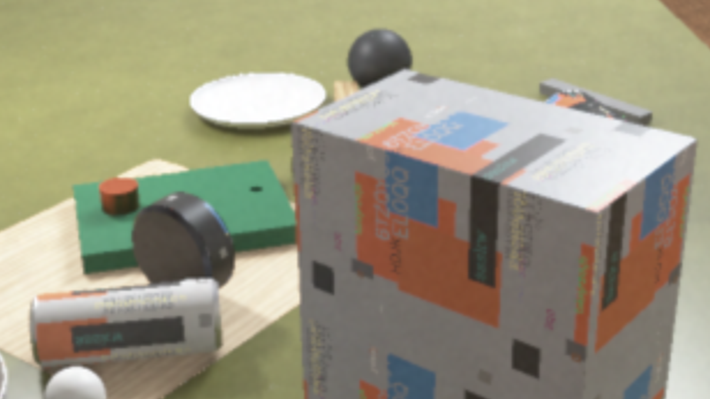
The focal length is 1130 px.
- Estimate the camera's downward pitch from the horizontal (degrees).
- Around 26 degrees
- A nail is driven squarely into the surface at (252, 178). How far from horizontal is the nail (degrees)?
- Around 89 degrees
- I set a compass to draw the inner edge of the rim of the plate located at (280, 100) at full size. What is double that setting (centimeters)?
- Around 14 centimetres
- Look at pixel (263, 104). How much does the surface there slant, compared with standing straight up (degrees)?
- Around 89 degrees
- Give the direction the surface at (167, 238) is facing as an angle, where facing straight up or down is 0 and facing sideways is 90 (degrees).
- Around 90 degrees
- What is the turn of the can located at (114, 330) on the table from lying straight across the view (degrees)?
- Around 9 degrees
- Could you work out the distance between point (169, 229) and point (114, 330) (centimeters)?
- Around 10 centimetres
